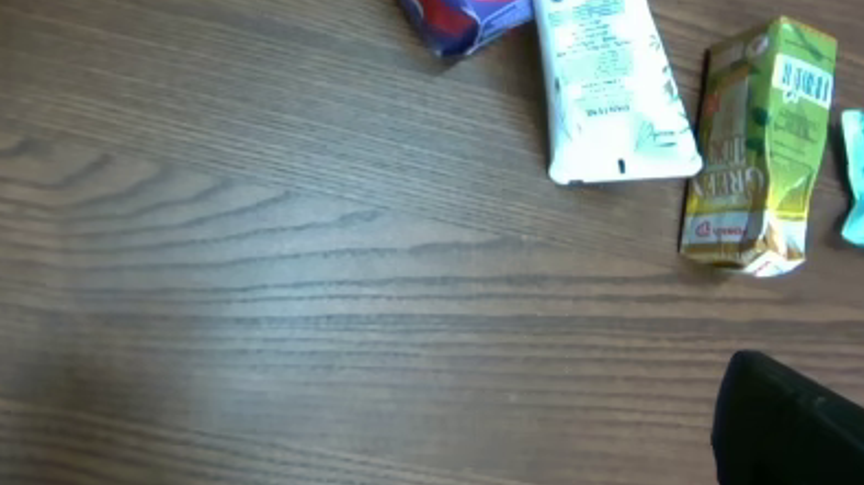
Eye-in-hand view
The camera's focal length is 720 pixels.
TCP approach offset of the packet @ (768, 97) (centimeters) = 27.5
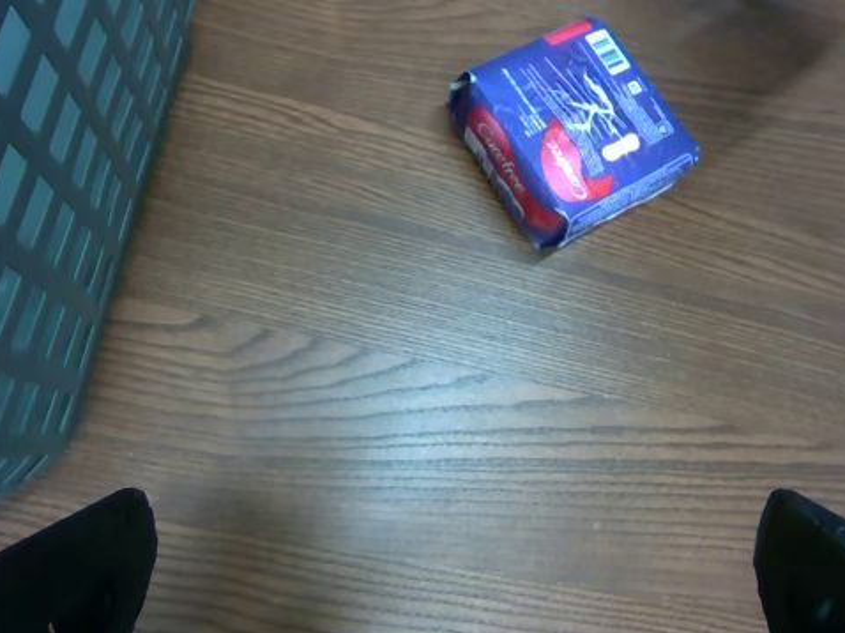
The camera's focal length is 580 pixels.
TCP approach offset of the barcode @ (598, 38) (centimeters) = 35.8
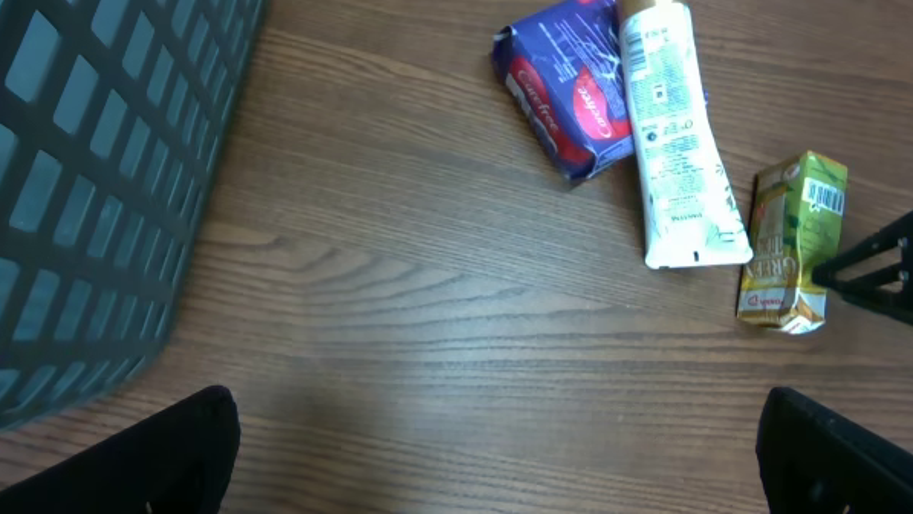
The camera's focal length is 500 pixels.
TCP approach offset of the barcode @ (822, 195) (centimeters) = 28.1
